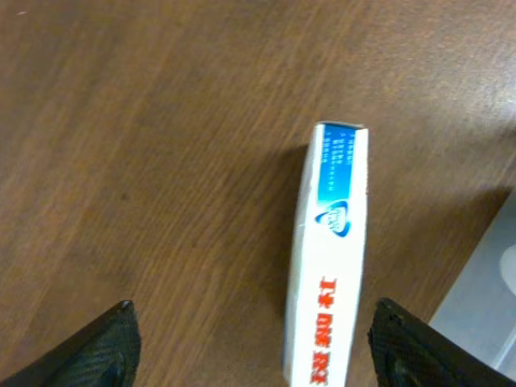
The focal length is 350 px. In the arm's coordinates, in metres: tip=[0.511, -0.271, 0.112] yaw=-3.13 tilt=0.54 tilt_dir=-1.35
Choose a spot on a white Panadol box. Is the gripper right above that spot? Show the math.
White Panadol box: pixel (327, 259)
Spot straight below the gripper: (280, 265)
Error right in the picture ≈ 0.024 m
Error up in the picture ≈ 0.009 m
Picture right, in the arm's axes = (cos(yaw), sin(yaw)) = (cos(-3.13), sin(-3.13)) = (-1.000, -0.012)
Picture up, in the arm's axes = (-sin(yaw), cos(yaw)) = (0.012, -1.000)
Move = error right × picture right + error up × picture up = 0.024 × (-1.000, -0.012) + 0.009 × (0.012, -1.000) = (-0.024, -0.009) m
Goal = tip + move = (0.511, -0.271) + (-0.024, -0.009) = (0.487, -0.280) m
Distance to move = √((-0.024)² + (-0.009)²) = 0.026 m
Lined up (within 0.02 m)? 0.026 ≥ 0.02, so no
